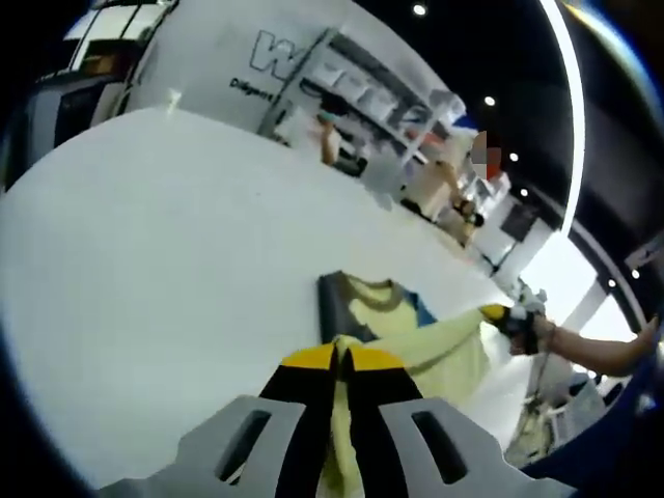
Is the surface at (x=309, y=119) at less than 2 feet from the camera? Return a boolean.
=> False
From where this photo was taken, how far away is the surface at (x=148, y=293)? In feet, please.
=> Approx. 0.5 feet
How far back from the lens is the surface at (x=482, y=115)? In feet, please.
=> Approx. 8.6 feet
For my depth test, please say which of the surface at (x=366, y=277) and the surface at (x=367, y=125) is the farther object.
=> The surface at (x=367, y=125)
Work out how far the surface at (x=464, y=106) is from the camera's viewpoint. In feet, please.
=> Approx. 6.9 feet
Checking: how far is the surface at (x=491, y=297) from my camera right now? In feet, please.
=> Approx. 3.1 feet
